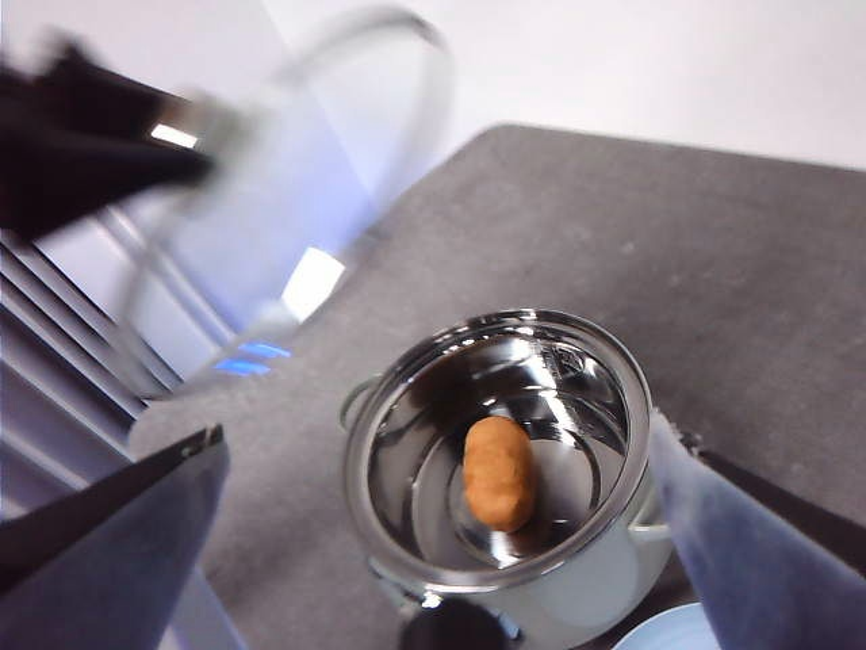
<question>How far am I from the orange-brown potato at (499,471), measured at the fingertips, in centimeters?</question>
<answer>I estimate 33.5 cm.</answer>
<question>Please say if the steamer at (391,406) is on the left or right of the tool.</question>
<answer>Should be left.</answer>
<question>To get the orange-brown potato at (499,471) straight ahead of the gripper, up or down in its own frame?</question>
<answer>Move down.</answer>
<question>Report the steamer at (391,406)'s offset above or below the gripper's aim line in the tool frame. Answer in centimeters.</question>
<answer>The gripper should go 17.9 cm down.</answer>
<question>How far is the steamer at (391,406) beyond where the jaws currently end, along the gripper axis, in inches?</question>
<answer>I'd say 13.3 in.</answer>
